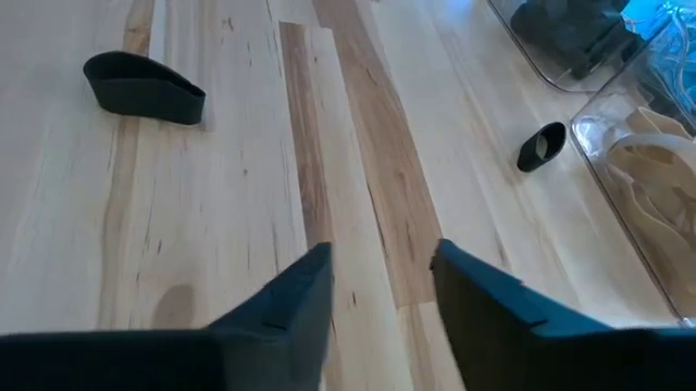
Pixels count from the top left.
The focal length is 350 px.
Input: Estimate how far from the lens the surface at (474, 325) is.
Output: 0.076 m.
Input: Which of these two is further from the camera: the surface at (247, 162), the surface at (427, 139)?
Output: The surface at (427, 139).
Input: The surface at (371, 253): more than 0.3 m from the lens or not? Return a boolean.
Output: False
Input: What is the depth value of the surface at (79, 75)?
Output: 0.205 m.
